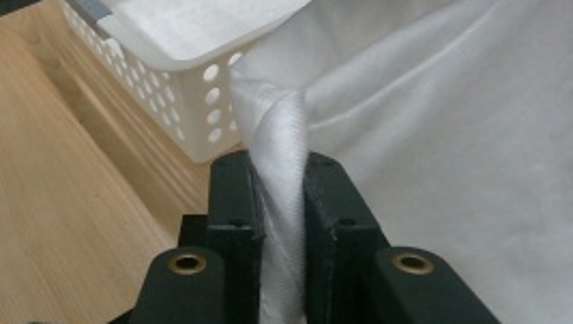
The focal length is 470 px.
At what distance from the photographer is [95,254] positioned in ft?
0.773

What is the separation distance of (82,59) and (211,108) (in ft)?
0.514

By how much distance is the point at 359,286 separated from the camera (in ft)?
0.261

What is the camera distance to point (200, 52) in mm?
337

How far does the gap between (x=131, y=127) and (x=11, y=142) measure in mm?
79

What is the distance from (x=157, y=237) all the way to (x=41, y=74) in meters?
0.174

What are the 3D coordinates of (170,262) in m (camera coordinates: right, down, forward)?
(-0.018, 0.015, 0.070)

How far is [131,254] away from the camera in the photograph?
9.33 inches

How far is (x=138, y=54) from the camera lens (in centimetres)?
21.3

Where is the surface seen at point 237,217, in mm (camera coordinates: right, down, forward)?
(-9, 10, 79)

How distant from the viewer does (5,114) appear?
297 mm

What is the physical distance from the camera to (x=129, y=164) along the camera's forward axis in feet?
0.902

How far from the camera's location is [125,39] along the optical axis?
0.722ft

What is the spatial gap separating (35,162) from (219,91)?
131mm

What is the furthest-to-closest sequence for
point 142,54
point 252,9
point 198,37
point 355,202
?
1. point 252,9
2. point 198,37
3. point 142,54
4. point 355,202

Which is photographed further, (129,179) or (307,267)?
(129,179)

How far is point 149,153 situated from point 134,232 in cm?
5.6

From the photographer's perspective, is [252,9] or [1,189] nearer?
[1,189]

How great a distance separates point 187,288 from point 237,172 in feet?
0.118

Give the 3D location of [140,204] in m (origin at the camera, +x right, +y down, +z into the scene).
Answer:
(-0.083, 0.024, 0.257)

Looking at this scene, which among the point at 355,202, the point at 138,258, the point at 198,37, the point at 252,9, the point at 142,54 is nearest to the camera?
the point at 355,202

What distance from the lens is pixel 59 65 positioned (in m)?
0.331
